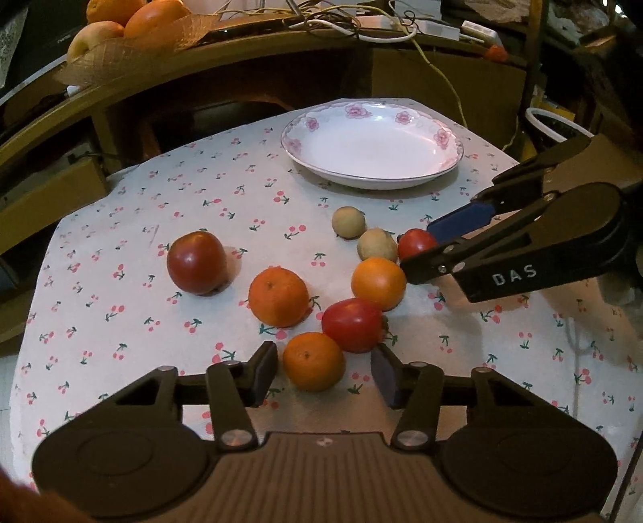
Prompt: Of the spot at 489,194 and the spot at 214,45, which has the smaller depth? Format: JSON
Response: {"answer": "spot at 489,194"}

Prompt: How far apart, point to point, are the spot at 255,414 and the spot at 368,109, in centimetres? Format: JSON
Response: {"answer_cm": 33.8}

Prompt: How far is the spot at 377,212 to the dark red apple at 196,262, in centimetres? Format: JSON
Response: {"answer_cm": 14.6}

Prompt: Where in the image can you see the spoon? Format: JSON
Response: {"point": null}

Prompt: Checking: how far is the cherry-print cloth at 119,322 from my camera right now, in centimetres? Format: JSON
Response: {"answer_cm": 17.7}

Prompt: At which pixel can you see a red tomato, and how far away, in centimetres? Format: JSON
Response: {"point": [353, 324], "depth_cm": 15.1}

